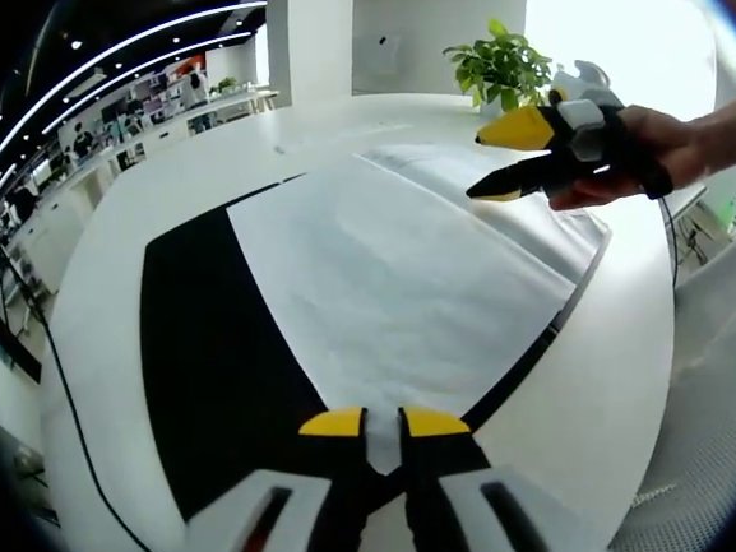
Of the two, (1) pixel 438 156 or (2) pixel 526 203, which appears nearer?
(2) pixel 526 203

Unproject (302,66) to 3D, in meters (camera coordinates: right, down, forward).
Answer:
(-0.675, -2.074, 2.018)

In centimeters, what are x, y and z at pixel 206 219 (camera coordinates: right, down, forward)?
(-18.2, -6.4, 25.9)

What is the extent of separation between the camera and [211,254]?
0.700ft

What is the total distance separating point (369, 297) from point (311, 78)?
9.532 feet

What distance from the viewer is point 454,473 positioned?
5.8 centimetres

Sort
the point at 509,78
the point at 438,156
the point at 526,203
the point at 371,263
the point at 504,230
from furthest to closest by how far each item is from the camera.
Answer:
the point at 509,78 > the point at 438,156 > the point at 526,203 > the point at 504,230 > the point at 371,263

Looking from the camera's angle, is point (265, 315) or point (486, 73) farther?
point (486, 73)

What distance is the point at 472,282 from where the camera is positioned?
17.4 cm

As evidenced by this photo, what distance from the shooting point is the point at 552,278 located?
0.173 metres

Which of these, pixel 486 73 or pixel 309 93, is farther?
pixel 309 93

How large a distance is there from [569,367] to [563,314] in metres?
0.046

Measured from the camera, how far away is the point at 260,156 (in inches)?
15.70

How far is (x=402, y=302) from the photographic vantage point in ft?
0.548

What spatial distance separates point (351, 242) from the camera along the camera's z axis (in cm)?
21.1

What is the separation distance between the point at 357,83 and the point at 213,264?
3.791 m

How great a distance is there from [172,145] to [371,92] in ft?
10.083

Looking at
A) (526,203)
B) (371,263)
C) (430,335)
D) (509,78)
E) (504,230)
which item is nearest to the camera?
(430,335)

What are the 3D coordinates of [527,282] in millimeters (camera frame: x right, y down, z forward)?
(116, 4, 172)

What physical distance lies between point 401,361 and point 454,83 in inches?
116.50

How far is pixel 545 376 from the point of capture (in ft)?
0.417

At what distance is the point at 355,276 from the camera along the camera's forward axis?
0.185 m

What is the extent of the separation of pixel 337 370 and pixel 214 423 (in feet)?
0.254
